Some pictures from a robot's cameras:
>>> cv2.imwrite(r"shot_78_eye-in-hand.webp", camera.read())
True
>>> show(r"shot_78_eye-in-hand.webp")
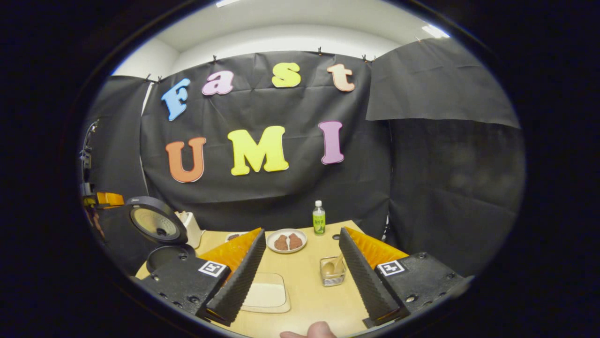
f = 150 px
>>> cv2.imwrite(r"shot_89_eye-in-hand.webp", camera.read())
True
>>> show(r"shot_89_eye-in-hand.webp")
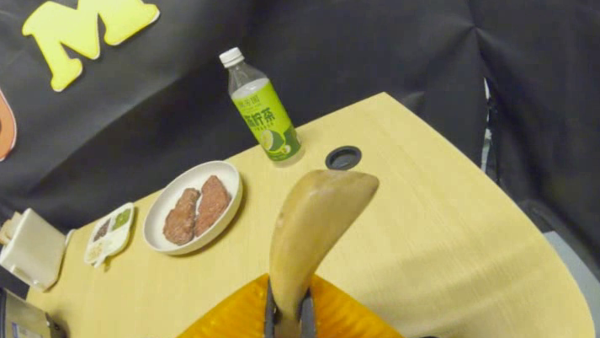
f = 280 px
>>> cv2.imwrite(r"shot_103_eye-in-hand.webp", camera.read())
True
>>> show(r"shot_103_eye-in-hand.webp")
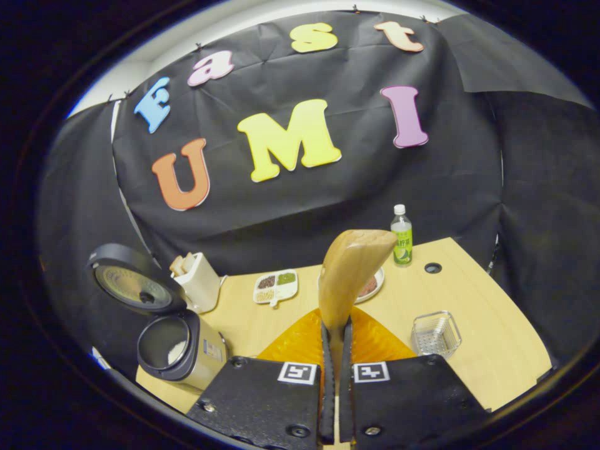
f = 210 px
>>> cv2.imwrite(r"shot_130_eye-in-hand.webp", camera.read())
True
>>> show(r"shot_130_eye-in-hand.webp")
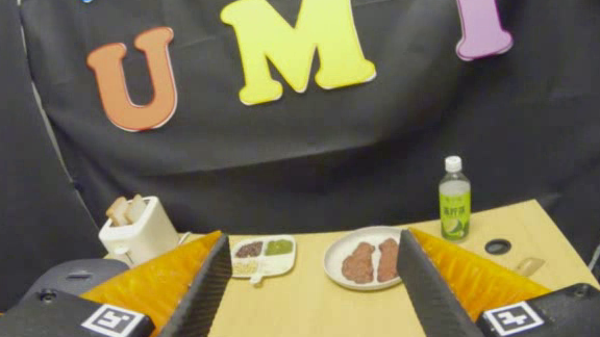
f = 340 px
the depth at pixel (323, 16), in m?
It's about 0.75 m away.
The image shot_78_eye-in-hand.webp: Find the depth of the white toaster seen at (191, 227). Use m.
Its depth is about 0.58 m.
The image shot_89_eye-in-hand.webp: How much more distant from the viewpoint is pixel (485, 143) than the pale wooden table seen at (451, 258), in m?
Depth difference is 0.58 m.
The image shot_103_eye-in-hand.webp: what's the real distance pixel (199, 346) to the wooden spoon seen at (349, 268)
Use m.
Looks like 0.40 m.
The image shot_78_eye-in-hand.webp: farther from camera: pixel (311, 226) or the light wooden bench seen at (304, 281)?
I'd go with pixel (311, 226).
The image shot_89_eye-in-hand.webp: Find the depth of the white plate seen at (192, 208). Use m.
0.43 m, roughly.
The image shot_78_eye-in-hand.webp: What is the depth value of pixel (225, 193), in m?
Somewhere near 0.85 m.
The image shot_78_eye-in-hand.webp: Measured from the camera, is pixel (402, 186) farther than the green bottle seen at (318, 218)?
Yes
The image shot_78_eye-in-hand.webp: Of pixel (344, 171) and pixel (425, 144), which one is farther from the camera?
Pixel (344, 171), it's more distant.
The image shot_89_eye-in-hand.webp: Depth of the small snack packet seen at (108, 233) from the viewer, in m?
It's roughly 0.47 m from the lens.
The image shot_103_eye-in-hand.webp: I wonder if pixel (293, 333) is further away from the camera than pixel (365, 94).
No
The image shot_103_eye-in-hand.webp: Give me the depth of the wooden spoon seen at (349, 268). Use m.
It's 0.09 m away.
